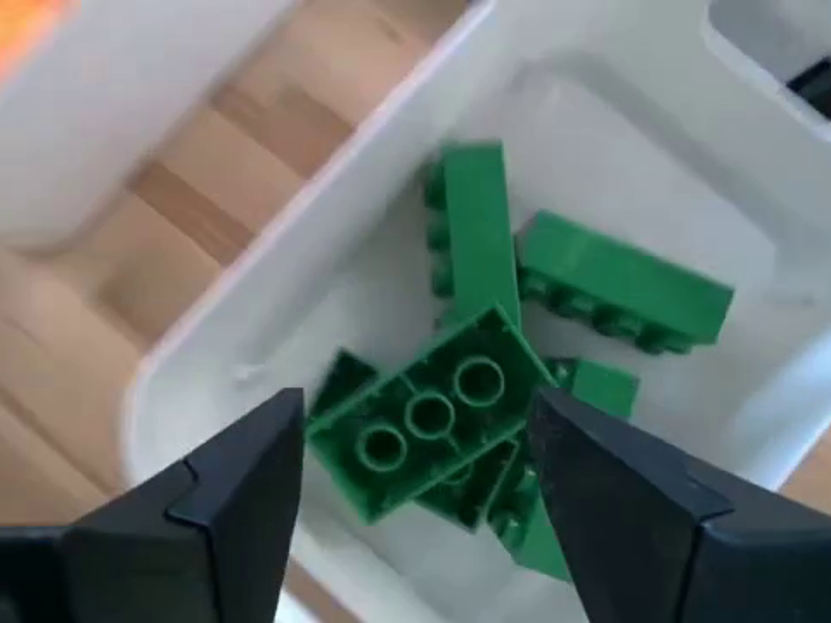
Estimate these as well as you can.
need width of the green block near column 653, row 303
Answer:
around 3.1 cm
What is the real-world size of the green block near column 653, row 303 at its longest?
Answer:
around 6.5 cm
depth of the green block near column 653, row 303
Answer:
around 17.2 cm
